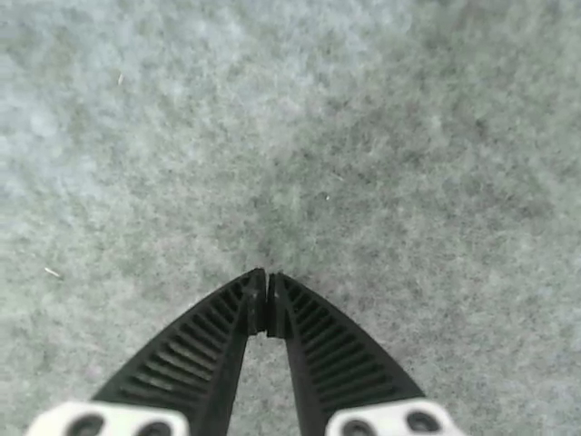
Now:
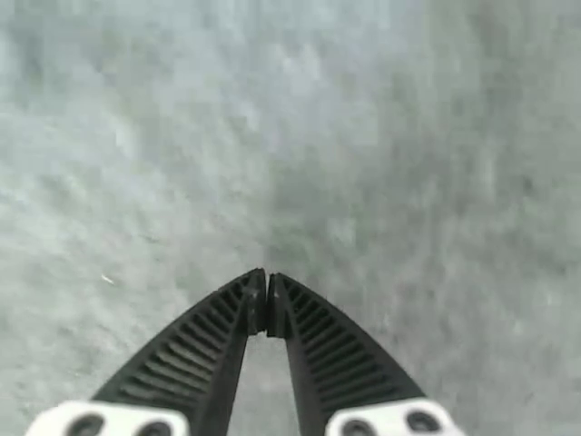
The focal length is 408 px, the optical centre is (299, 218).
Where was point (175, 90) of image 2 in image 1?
[91, 66]
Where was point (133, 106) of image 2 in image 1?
[51, 89]
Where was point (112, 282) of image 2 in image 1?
[59, 276]
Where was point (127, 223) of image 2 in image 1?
[65, 214]
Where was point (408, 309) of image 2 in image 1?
[372, 275]
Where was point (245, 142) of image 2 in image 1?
[173, 114]
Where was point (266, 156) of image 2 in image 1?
[198, 127]
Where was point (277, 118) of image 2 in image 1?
[203, 85]
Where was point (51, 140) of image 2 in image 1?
out of view
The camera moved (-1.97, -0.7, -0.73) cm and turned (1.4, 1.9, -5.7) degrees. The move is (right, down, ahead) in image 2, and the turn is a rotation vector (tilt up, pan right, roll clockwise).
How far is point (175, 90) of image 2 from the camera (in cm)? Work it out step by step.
In image 1: (91, 66)
Lens distortion: small
Without the rotation = (91, 66) rotated by (-1.4, -1.9, 5.7) degrees = (92, 54)
Disparity in x = 92 − 175 = -83 px
Pixels from centre = 92 − 299 = -207 px
Depth = (focal length × move right − pixels from centre × move ahead) / disparity = (408 × (-1.97) − (-207) × (-0.73)) / (-83) = (-803.76 − 151.11) / (-83) = -954.87 / (-83) = 11.5 cm
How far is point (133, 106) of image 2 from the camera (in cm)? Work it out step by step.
In image 1: (51, 89)
Lens distortion: small
Without the rotation = (51, 89) rotated by (-1.4, -1.9, 5.7) degrees = (48, 72)
Disparity in x = 48 − 133 = -85 px
Pixels from centre = 48 − 299 = -251 px
Depth = (focal length × move right − pixels from centre × move ahead) / disparity = (408 × (-1.97) − (-251) × (-0.73)) / (-85) = (-803.76 − 183.23) / (-85) = -986.99 / (-85) = 11.6 cm
